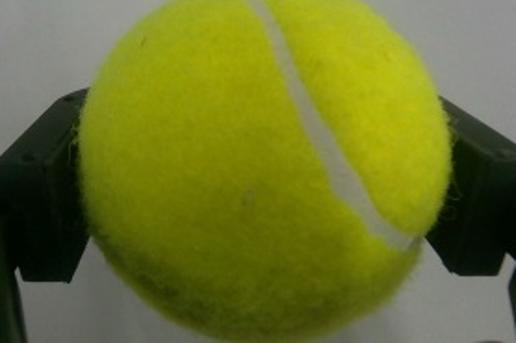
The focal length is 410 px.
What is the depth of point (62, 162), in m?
0.076
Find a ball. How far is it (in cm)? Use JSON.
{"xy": [264, 134], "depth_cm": 6.2}
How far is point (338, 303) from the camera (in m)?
0.062
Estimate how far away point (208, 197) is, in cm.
6.2
